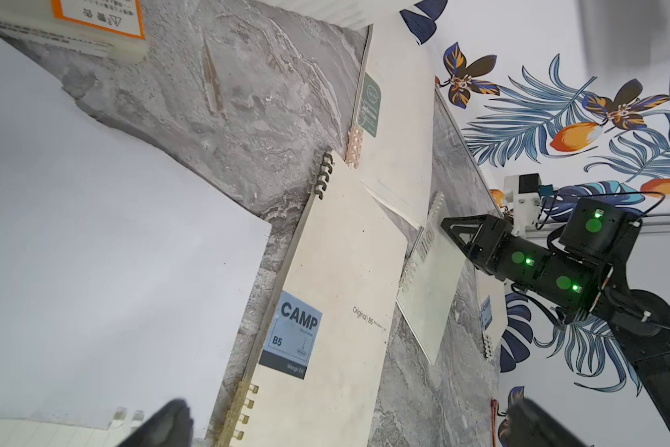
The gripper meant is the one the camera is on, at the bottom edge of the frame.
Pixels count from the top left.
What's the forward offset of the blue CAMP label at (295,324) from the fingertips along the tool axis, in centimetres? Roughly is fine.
16 cm.

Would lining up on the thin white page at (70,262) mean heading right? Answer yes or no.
No.

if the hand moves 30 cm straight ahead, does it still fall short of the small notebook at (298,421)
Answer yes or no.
No.

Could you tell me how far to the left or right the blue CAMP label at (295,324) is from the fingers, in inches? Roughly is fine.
Left by 2 in.

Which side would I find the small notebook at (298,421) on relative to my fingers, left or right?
Left.

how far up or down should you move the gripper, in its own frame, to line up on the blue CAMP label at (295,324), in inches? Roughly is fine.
Down by 4 in.

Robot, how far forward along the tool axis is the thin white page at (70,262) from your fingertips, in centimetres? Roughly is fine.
9 cm.

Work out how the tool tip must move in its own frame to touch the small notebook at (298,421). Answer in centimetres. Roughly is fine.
Left by 5 cm / down by 18 cm / forward by 12 cm.

